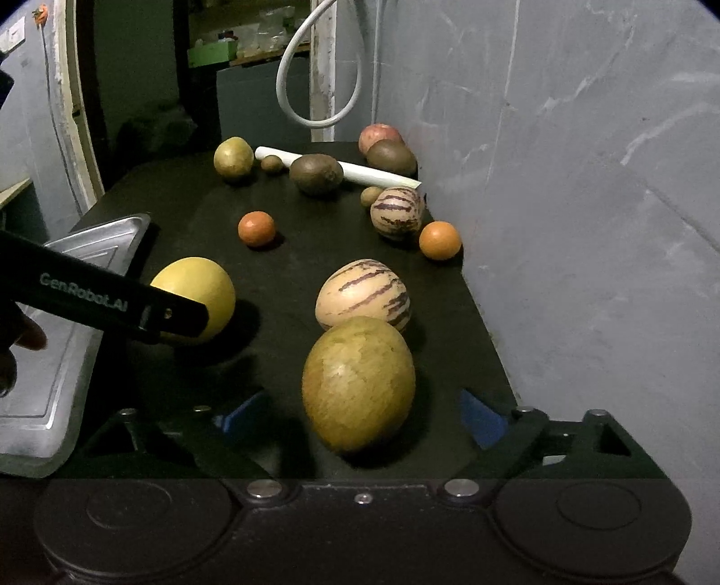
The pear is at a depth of 36.5 cm.
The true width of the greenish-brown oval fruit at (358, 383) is 5.5 cm.
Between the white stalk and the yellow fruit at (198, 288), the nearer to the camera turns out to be the yellow fruit.
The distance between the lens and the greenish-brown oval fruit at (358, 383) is 14.0 cm.
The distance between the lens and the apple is 41.7 cm.
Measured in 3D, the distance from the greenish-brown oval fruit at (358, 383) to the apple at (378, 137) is 38.7 cm.
